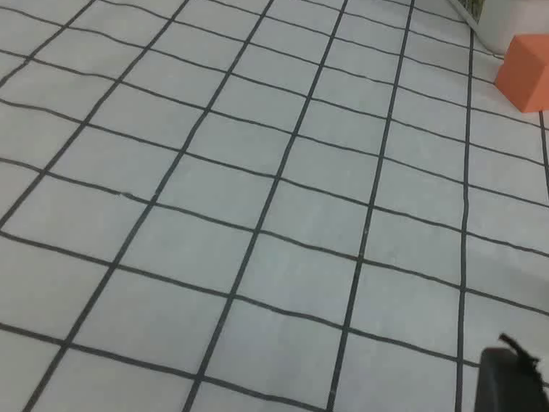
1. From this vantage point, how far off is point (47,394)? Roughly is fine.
approximately 22 centimetres
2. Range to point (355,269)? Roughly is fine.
approximately 28 centimetres
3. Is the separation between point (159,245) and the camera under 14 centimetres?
no
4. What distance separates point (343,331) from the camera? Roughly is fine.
approximately 26 centimetres
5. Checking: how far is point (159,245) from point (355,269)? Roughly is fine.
approximately 8 centimetres
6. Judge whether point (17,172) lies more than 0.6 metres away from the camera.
no
